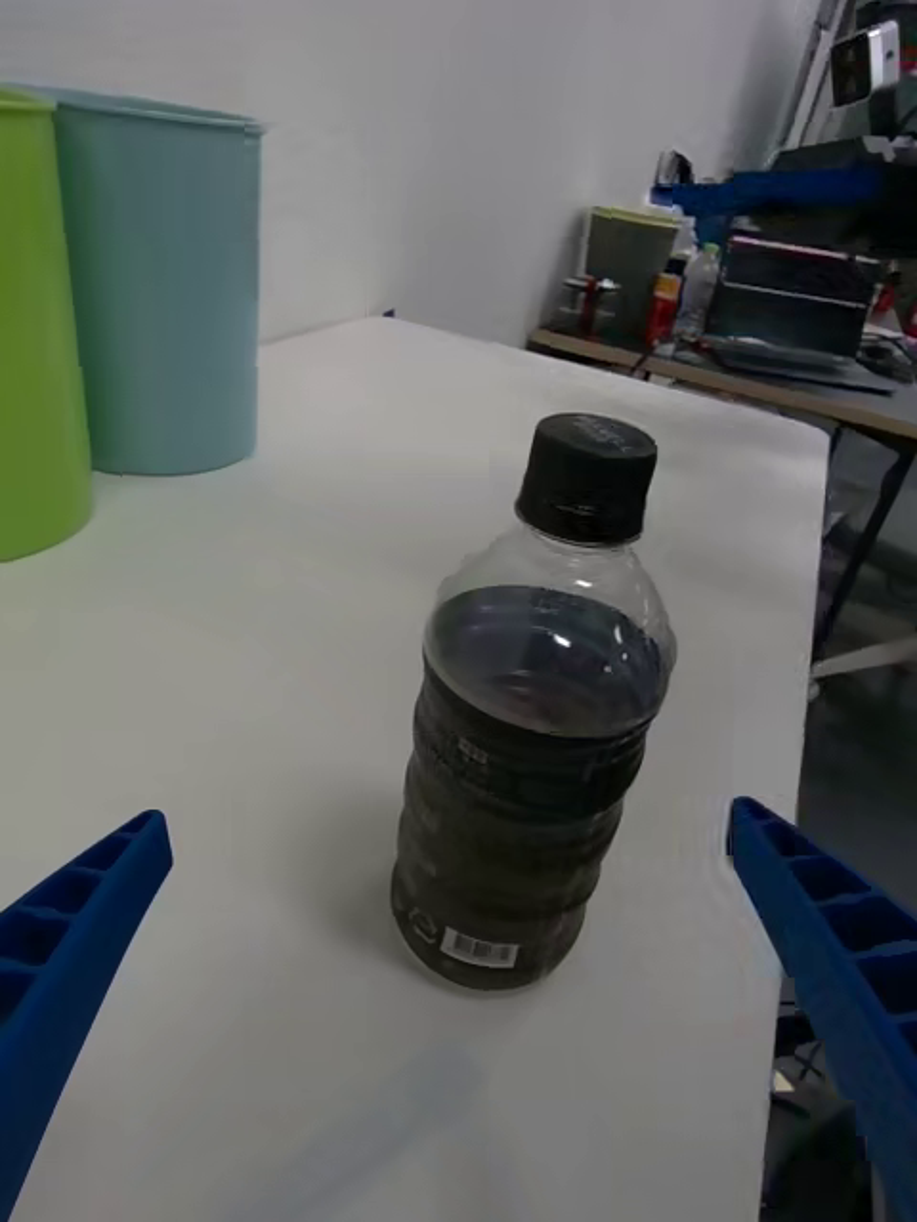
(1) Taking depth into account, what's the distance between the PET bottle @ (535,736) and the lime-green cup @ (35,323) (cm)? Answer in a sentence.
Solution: The real-world distance between the PET bottle and the lime-green cup is approximately 35.8 centimetres.
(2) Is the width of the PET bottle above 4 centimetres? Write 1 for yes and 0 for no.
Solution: 1
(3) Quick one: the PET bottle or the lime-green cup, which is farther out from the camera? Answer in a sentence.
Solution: Between the lime-green cup and the PET bottle, the one lying at greater depth is the lime-green cup.
